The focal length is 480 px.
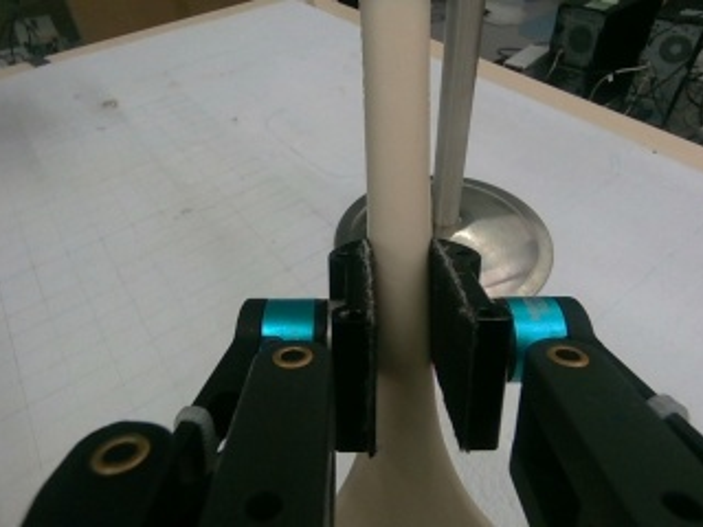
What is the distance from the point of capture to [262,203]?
37.5cm

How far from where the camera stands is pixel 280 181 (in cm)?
39.5

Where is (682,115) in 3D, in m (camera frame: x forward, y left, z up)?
(1.637, -1.142, 0.513)

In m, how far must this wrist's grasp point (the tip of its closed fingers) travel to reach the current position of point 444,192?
0.198

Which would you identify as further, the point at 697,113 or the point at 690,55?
the point at 697,113

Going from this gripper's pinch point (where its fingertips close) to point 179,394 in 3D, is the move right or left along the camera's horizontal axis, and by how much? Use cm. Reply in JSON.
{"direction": "left", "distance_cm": 10.3}

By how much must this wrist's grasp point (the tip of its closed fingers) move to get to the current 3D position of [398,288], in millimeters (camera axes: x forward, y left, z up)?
(-12, -1, 1)

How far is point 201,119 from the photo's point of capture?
480 millimetres

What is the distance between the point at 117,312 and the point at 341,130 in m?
0.255

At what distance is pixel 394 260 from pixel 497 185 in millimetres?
301

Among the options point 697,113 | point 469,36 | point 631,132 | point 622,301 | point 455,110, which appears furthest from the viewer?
point 697,113

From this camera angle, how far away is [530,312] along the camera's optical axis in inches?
3.00

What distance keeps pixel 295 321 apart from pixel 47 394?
25.2 centimetres

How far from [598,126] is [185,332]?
1.277 ft

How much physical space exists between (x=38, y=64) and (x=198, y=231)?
0.462 meters

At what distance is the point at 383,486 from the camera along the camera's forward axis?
11.0 centimetres

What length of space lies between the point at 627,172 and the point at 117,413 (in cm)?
39.6

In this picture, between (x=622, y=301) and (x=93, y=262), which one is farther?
(x=93, y=262)

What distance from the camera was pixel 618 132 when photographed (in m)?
0.419

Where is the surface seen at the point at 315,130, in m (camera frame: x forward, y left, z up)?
(0.452, 0.034, 0.126)

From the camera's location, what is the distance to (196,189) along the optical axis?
0.393 meters

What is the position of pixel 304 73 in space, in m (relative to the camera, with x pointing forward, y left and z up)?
(0.546, 0.054, 0.218)

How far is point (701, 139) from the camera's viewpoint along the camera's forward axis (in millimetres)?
1467

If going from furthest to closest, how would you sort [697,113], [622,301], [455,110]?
[697,113] > [622,301] > [455,110]

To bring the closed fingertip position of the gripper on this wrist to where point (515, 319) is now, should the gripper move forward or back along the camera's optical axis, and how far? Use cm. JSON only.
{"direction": "back", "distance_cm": 3.6}

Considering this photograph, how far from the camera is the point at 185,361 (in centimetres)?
27.4

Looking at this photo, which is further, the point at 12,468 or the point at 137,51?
the point at 137,51
